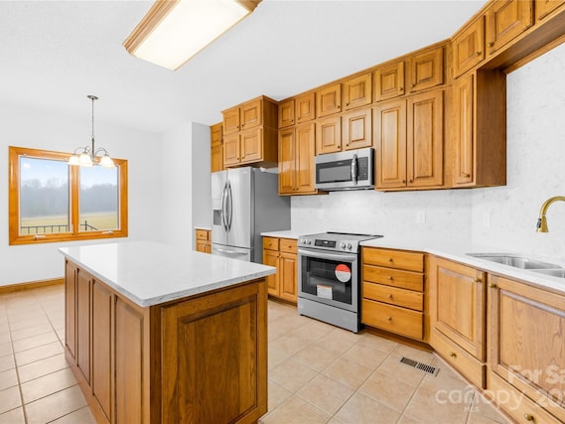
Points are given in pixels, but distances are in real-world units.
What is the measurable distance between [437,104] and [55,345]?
4109mm

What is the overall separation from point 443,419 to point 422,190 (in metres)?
1.89

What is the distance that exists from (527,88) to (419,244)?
4.71 feet

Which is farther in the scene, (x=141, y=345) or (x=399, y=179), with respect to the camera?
(x=399, y=179)

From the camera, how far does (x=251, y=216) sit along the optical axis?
3.66 metres

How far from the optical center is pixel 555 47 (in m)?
1.83

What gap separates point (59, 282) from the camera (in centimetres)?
461

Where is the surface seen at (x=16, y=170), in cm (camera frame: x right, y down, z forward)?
(-388, -61, 428)

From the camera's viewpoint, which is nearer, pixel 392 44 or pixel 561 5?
pixel 561 5

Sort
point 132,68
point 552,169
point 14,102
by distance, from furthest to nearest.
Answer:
point 14,102 > point 132,68 > point 552,169

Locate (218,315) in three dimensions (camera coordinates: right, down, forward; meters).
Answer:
(-0.30, 0.49, 1.35)

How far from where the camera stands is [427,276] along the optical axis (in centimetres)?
232

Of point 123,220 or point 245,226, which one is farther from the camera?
point 123,220

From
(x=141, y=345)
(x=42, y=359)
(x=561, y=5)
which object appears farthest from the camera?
(x=42, y=359)

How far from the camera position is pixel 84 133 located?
15.8ft

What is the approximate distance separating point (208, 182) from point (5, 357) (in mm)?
3373

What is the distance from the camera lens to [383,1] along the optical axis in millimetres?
1989

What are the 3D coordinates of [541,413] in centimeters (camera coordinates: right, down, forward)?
(131, 102, 137)

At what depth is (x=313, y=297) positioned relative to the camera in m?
3.08

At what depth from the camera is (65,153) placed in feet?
15.3

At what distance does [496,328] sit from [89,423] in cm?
247

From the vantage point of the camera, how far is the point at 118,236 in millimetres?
5209

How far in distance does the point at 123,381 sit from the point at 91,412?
750mm
